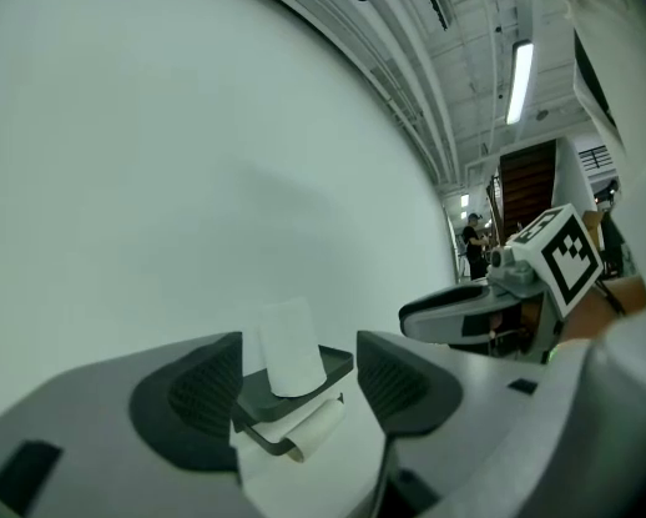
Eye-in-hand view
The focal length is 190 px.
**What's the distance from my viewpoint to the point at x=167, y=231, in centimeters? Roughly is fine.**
approx. 18 centimeters

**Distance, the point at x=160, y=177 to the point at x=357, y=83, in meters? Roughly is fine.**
approx. 1.41 meters

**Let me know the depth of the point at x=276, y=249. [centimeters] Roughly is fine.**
approx. 30 centimeters

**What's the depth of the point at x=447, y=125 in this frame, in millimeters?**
approx. 1750 millimeters

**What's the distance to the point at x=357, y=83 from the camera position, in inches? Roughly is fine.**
approx. 38 inches

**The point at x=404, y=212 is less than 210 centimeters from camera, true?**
yes

